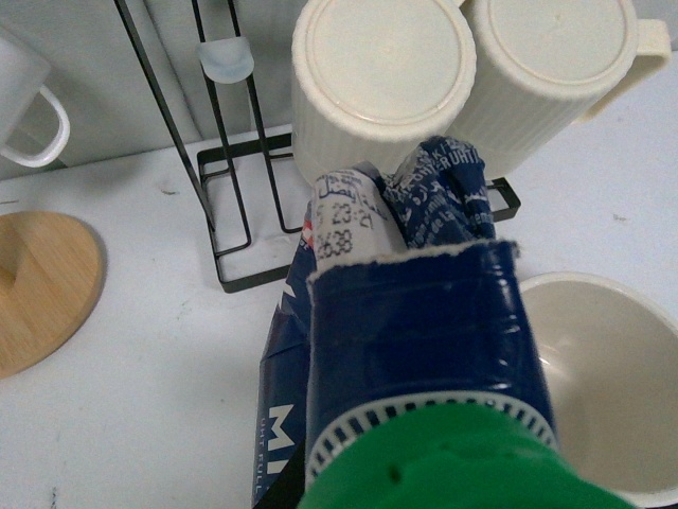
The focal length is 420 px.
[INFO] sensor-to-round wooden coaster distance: 272 millimetres
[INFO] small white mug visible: YES
